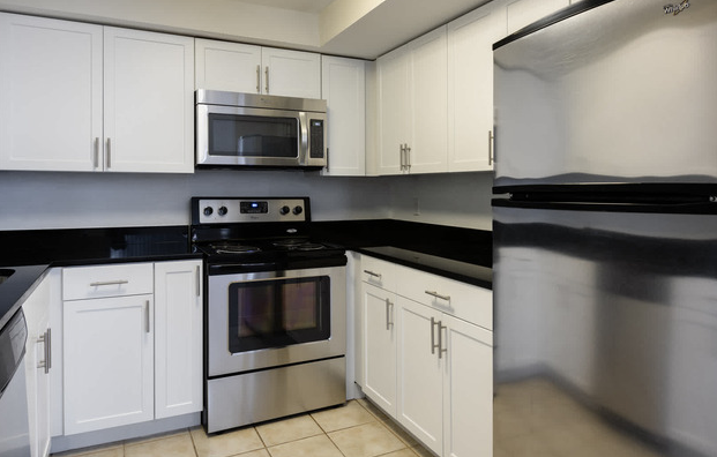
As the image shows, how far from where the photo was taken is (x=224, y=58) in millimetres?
2713

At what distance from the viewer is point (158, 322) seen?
2.40 m

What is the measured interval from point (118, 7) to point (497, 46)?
1.93 m

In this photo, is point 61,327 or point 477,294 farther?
point 61,327

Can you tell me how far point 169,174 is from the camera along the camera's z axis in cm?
291

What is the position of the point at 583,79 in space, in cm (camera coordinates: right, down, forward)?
(50, -33, 111)

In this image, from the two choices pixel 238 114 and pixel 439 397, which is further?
pixel 238 114

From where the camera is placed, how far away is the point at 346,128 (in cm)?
306

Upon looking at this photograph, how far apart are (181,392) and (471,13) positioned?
7.45 ft

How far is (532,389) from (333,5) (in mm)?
2189

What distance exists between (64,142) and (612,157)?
2410mm

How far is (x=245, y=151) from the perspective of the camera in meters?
2.74

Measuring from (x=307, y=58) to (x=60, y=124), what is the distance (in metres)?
1.35

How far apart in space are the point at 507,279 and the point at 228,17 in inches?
82.5

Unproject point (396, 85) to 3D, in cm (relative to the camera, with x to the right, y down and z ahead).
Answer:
(22, -82, 285)

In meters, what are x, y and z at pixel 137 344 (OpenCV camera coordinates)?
(-1.05, 0.55, 2.36)

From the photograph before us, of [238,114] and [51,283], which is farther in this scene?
[238,114]

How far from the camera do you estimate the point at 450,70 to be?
2.37m

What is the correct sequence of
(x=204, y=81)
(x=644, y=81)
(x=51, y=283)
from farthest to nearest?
(x=204, y=81) → (x=51, y=283) → (x=644, y=81)

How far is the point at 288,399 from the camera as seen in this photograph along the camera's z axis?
2.65 m

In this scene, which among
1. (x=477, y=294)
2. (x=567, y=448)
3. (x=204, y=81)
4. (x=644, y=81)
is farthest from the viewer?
(x=204, y=81)

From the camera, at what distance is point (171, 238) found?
2906 mm

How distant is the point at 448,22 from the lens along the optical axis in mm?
2395
